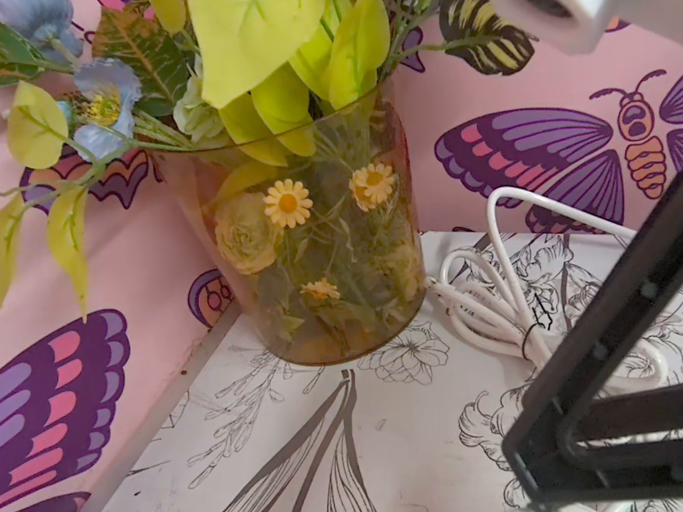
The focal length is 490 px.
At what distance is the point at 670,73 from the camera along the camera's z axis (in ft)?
1.112

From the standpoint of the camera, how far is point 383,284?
34.7 centimetres

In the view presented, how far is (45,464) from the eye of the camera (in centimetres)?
34.2

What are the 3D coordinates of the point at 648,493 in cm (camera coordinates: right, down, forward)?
(6.1, 4.5, 8.7)

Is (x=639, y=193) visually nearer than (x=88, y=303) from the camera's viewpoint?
No

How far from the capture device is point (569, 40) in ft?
0.406

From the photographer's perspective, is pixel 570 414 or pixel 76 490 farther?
pixel 76 490

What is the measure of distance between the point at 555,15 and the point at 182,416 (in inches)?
13.33

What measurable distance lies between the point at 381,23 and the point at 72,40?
18.0 cm

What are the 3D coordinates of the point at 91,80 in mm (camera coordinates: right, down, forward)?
(-123, -82, 289)

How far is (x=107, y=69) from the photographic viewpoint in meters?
0.283

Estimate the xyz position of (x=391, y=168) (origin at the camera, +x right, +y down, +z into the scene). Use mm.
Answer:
(33, -50, 313)

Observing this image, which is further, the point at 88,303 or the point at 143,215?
the point at 143,215

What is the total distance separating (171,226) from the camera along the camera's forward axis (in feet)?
1.431

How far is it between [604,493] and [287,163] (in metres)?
0.228

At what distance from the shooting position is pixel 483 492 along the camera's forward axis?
0.839 ft

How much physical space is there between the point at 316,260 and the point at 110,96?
132 mm

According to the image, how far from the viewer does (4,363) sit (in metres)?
0.326

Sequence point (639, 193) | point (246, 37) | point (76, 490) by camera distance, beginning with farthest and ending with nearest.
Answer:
point (639, 193), point (76, 490), point (246, 37)

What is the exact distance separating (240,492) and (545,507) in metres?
0.239

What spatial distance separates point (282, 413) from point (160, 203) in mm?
188

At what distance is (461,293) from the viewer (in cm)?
37.7

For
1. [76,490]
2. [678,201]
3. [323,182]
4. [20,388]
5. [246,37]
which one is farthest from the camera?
[76,490]
